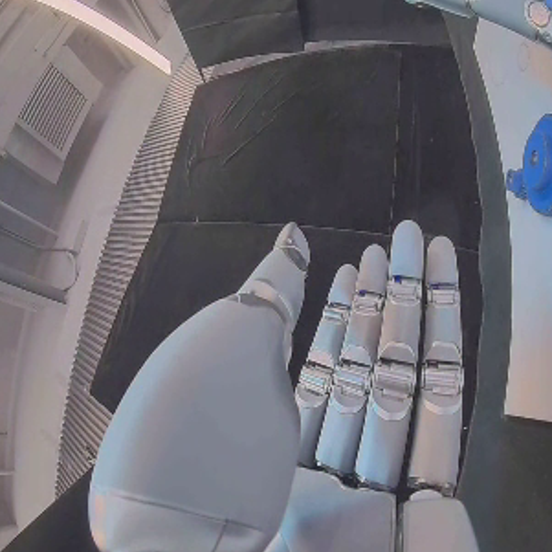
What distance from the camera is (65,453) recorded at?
105.2cm

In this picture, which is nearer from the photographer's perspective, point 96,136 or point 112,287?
point 112,287

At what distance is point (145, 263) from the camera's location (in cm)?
109.5

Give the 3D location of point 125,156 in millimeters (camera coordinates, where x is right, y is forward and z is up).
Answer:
(-1019, 1494, 693)

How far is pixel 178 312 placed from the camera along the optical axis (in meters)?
0.927

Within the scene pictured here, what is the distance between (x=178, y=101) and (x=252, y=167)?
2.907 feet

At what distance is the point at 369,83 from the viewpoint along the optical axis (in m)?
0.887

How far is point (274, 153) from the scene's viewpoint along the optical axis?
974 mm

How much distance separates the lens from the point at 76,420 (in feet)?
3.526

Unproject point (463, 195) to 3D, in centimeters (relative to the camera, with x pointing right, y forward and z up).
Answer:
(58.6, 66.1, 22.2)

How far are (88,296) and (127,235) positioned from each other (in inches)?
16.50

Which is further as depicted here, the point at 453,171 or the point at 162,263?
the point at 162,263

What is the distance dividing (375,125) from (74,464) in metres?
2.046

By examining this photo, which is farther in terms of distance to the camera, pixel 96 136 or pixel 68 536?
pixel 96 136

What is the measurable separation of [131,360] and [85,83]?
1.937m

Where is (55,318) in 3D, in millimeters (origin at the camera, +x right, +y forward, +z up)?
(-1563, 1350, -183)

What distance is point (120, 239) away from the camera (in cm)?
129.9

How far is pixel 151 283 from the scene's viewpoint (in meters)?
1.035

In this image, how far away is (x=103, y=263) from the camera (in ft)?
4.296

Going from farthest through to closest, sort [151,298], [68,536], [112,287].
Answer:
[112,287] > [151,298] > [68,536]

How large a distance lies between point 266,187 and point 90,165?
1.629 meters

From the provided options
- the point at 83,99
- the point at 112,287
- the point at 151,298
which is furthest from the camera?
the point at 83,99

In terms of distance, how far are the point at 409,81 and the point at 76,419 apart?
2143 mm
